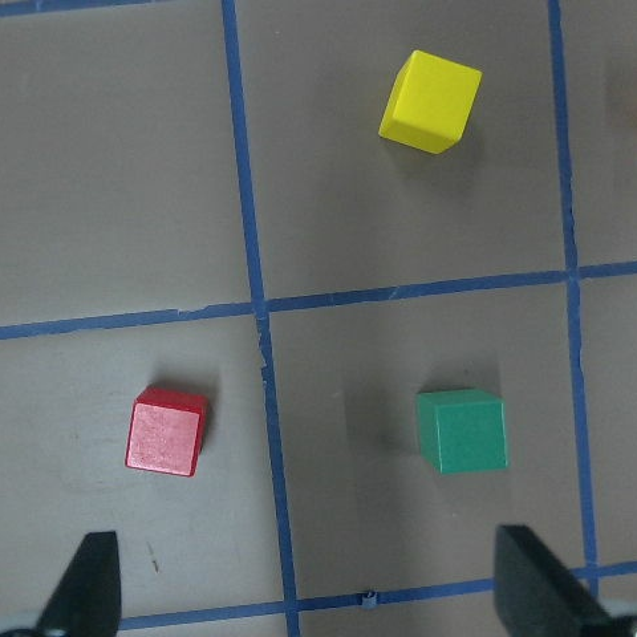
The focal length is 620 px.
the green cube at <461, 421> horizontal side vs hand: Right
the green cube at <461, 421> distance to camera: 17in
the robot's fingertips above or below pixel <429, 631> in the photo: Above
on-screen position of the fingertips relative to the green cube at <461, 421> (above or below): Below
